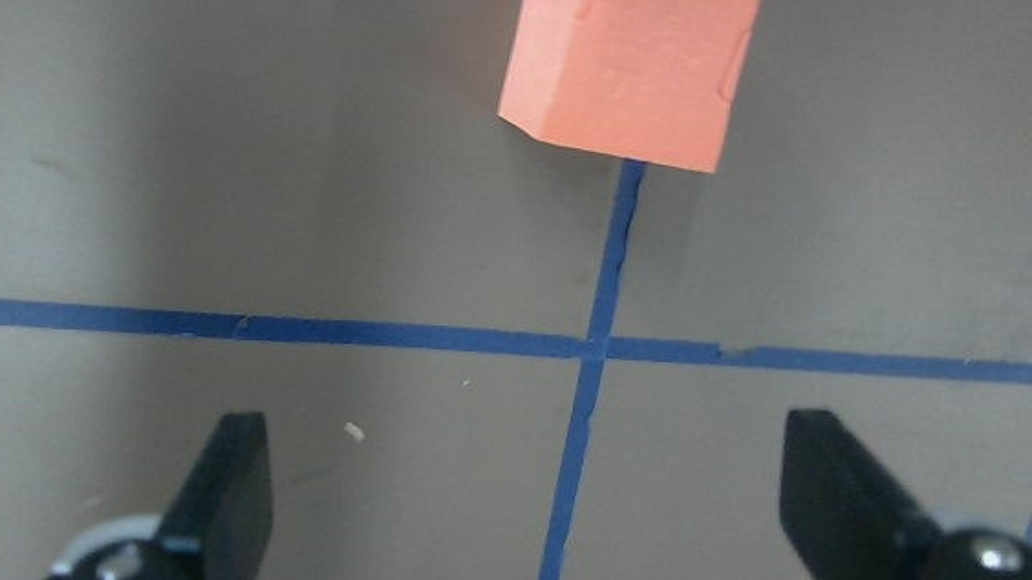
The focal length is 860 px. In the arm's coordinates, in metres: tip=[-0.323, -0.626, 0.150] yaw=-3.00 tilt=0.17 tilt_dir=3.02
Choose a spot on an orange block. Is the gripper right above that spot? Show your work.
Orange block: at (635, 32)
Where the gripper would land: (426, 221)
Error right in the image ≈ 0.059 m
Error up in the image ≈ 0.069 m
Image right, in the arm's axes = (cos(yaw), sin(yaw)) = (cos(-3.00), sin(-3.00)) = (-0.990, -0.141)
Image up, in the arm's axes = (-sin(yaw), cos(yaw)) = (0.141, -0.990)
Move = error right · image right + error up · image up = 0.059 · (-0.990, -0.141) + 0.069 · (0.141, -0.990) = (-0.049, -0.077) m
Goal = tip + move = (-0.323, -0.626) + (-0.049, -0.077) = (-0.372, -0.703) m
Length of the move = √((-0.049)² + (-0.077)²) = 0.091 m
Lined up (within 0.02 m)? 0.091 ≥ 0.02, so no
